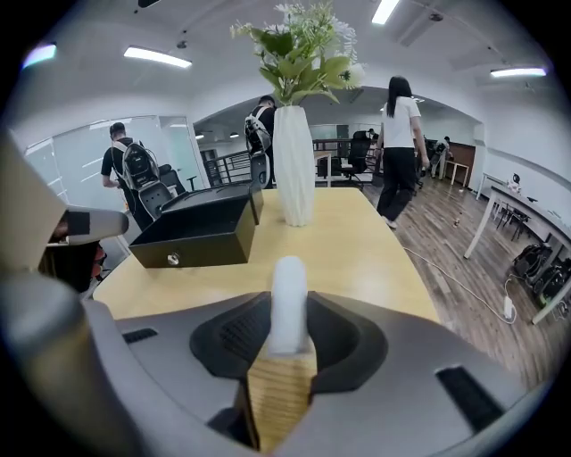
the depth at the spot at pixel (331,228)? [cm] 24.5 cm.
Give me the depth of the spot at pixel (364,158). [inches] It's roughly 82.3 in from the lens.
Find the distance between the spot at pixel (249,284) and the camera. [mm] That's 157 mm.
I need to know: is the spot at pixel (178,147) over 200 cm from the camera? Yes
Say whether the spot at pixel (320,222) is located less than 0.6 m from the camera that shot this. Yes
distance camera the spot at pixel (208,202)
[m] Roughly 0.245 m from the viewpoint.
